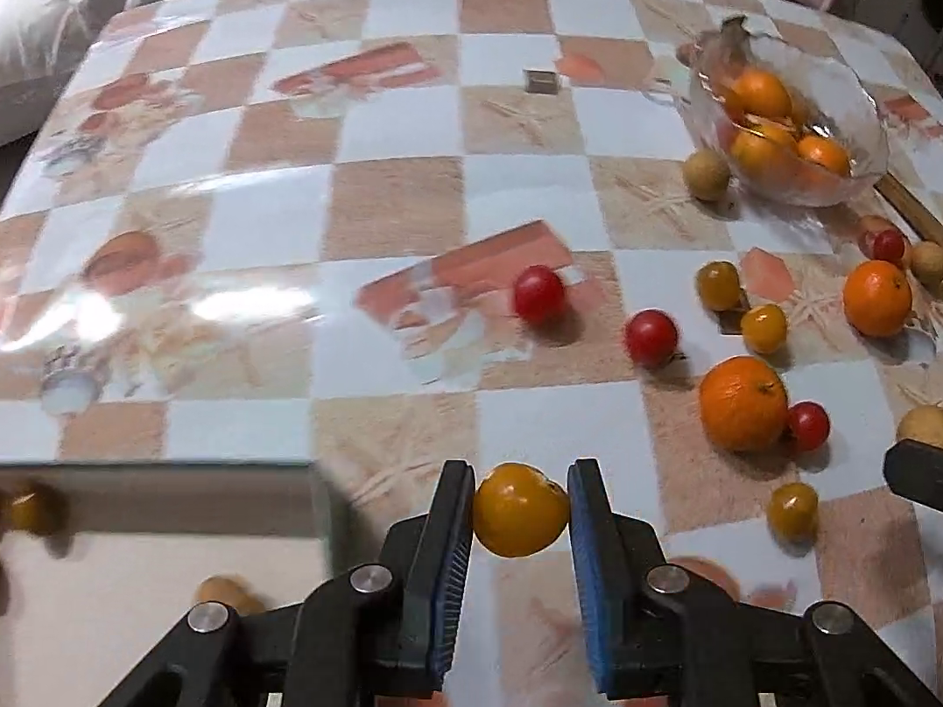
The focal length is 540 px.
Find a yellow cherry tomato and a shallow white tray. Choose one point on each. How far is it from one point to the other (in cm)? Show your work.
Yellow cherry tomato: at (521, 510), depth ~ 10.8 cm
Shallow white tray: at (166, 554), depth ~ 16.1 cm
Offset across the image ~ 14.3 cm
Depth offset = 16.1 - 10.8 = 5.3 cm
Straight-line distance = sqrt(offset across the image**2 + depth offset**2) = sqrt(14.3**2 + 5.3**2) = 15.3 cm
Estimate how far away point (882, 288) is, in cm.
21.6
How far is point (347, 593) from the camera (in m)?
0.07
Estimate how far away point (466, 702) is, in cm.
15.4
